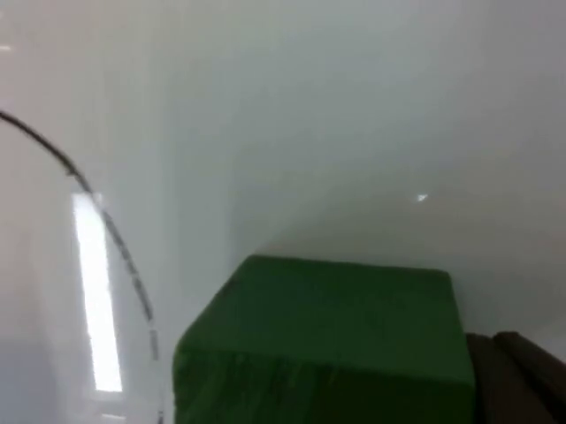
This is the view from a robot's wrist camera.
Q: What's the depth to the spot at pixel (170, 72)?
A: 5.4 inches
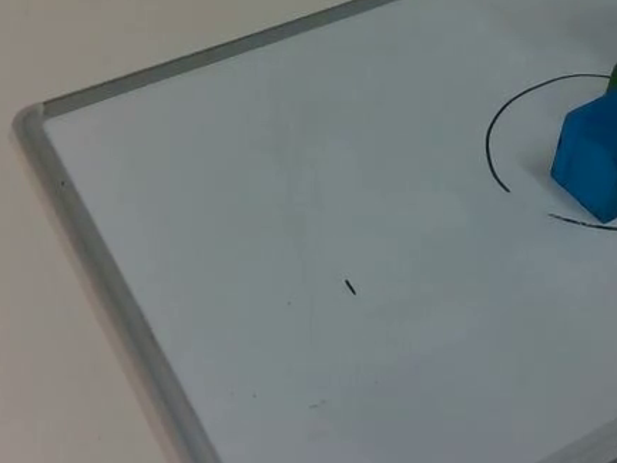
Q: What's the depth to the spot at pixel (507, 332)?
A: 17.9 inches
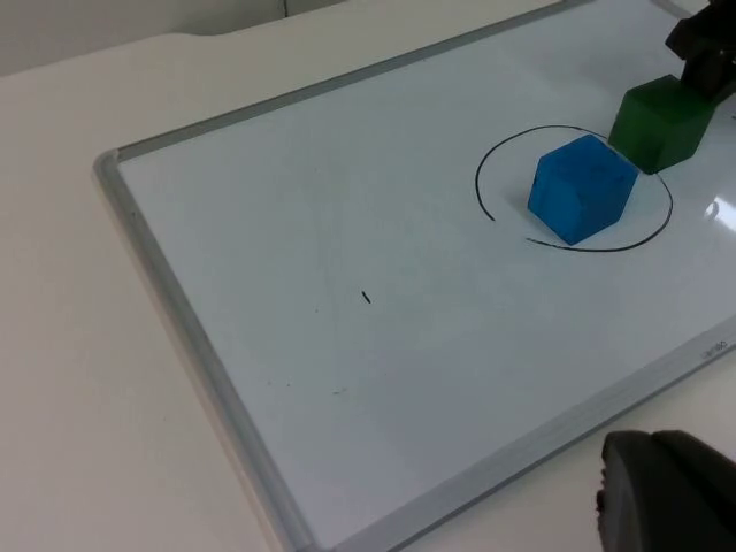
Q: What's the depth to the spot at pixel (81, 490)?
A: 15.5 inches
